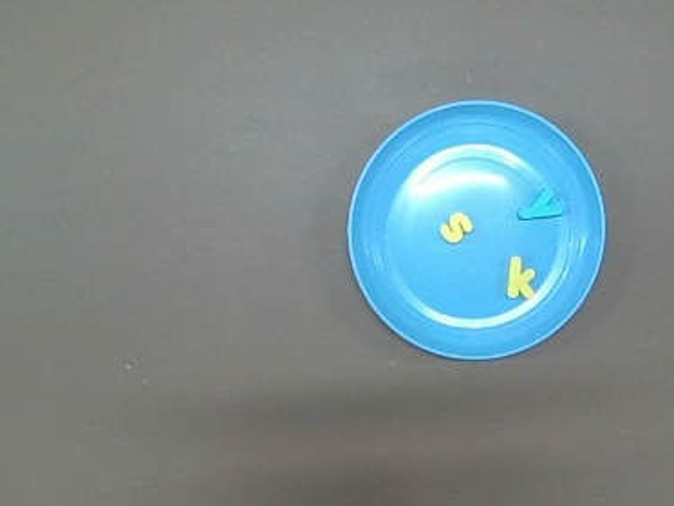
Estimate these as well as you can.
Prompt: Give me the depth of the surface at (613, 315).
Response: approximately 54.9 centimeters

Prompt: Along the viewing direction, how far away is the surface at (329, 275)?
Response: approximately 56.8 centimeters

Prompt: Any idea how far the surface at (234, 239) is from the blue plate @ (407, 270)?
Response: approximately 14.1 centimeters

